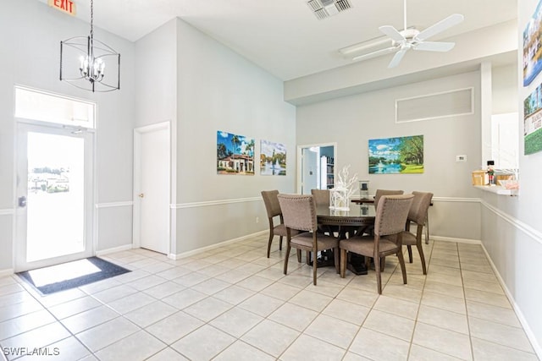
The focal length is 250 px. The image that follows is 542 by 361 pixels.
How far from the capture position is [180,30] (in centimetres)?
395

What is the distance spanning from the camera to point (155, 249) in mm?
4340

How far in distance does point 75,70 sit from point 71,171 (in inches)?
63.0

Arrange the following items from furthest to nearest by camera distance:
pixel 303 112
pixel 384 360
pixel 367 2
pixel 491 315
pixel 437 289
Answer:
1. pixel 303 112
2. pixel 367 2
3. pixel 437 289
4. pixel 491 315
5. pixel 384 360

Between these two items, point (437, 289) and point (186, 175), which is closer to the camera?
point (437, 289)

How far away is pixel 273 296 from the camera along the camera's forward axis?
2.64m

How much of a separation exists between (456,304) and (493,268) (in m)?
1.45

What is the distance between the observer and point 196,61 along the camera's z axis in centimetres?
421

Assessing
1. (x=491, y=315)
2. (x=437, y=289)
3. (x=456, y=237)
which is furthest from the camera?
(x=456, y=237)

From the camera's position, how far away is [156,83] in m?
4.22

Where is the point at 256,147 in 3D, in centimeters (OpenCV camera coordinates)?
(-33, -73, 552)

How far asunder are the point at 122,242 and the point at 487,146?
6.75 metres

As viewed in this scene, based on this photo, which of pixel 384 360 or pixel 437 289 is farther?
pixel 437 289

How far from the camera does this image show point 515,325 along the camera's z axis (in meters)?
2.07

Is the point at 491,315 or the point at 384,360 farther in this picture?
the point at 491,315

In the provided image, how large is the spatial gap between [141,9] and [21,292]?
13.2ft

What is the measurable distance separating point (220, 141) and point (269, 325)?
10.9 ft

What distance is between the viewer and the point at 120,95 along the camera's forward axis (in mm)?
4410

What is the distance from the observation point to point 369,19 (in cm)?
396

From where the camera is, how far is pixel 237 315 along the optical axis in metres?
2.28

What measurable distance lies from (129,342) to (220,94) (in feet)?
13.0

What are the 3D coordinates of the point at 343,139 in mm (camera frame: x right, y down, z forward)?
(1811, -1017, 6203)

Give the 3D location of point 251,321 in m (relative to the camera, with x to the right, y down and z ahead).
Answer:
(-0.17, 1.24, 2.18)
